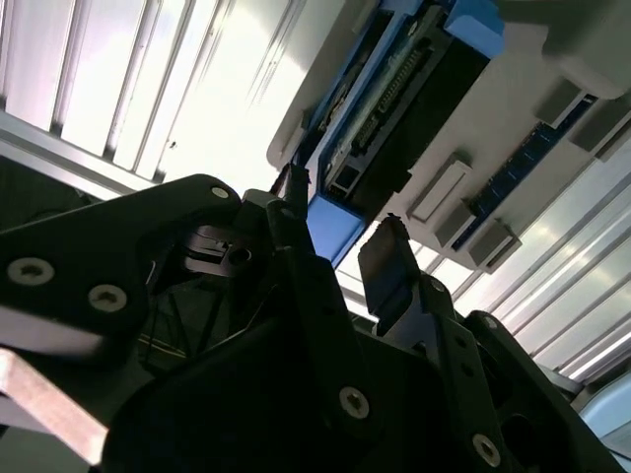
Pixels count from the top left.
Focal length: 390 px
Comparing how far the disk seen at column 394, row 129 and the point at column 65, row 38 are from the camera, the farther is the point at column 65, row 38.
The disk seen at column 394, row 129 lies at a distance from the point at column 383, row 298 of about six centimetres.
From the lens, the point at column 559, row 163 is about twenty-nine centimetres away.
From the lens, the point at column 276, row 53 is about twenty-six centimetres away.
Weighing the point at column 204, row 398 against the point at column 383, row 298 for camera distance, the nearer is the point at column 204, row 398.
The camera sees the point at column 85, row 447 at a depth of six centimetres.
